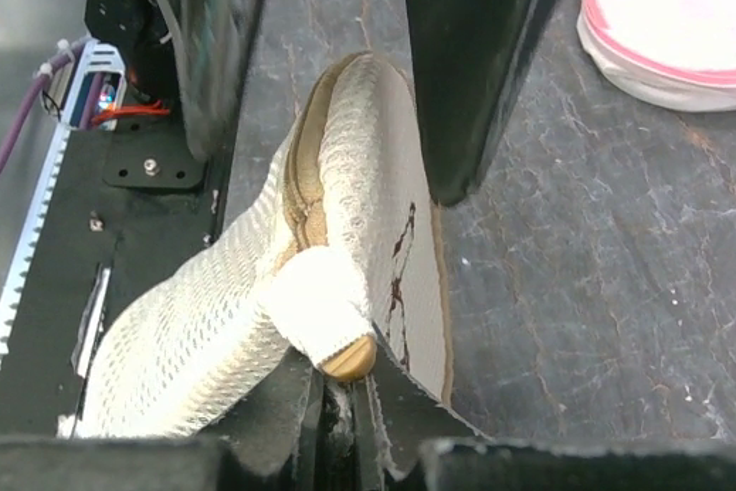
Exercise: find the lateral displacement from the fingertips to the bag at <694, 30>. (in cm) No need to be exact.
Looks like 25 centimeters right.
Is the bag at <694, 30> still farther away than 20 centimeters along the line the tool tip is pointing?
Yes.
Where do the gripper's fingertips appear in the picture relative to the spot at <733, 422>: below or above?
The gripper's fingertips appear above the spot at <733, 422> in the picture.
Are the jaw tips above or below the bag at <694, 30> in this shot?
The jaw tips appear below the bag at <694, 30> in the shot.
